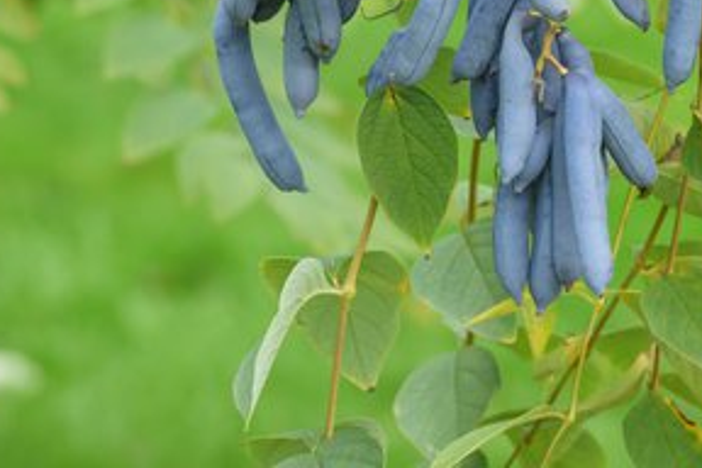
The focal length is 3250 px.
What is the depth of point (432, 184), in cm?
118.1
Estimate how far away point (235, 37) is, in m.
1.096
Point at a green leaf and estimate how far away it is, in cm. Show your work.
Location: (408, 159)
Endpoints: (393, 86), (425, 244)
Apparent span = √((425 − 393)² + (244 − 86)²) = 161 px
Actual span ≈ 5.8 cm
Depth = focal length × actual span / apparent span = 3250 × 5.8 / 161 = 117.1 cm
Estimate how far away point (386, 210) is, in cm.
119.7
